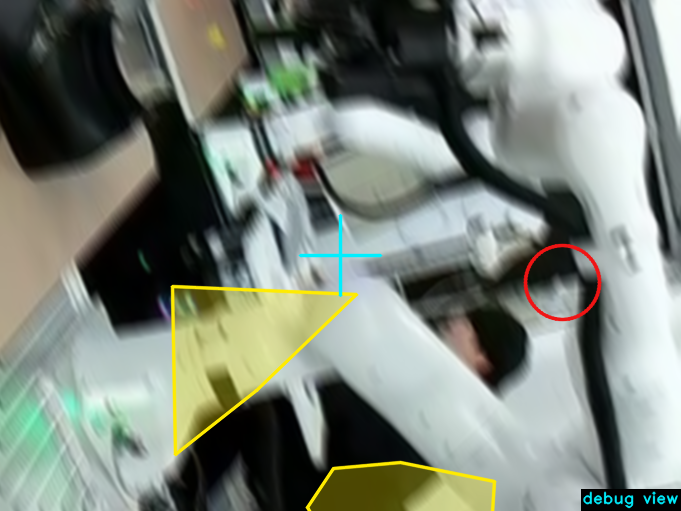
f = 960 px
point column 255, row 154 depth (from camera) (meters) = 2.36
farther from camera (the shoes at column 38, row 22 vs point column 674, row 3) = point column 674, row 3
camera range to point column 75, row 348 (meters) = 1.10
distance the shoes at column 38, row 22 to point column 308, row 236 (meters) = 2.29
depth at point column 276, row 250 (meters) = 2.48
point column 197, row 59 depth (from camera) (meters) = 2.15
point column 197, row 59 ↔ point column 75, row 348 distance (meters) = 1.19
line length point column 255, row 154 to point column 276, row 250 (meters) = 0.27
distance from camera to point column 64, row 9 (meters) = 0.77
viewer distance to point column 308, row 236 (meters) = 3.03
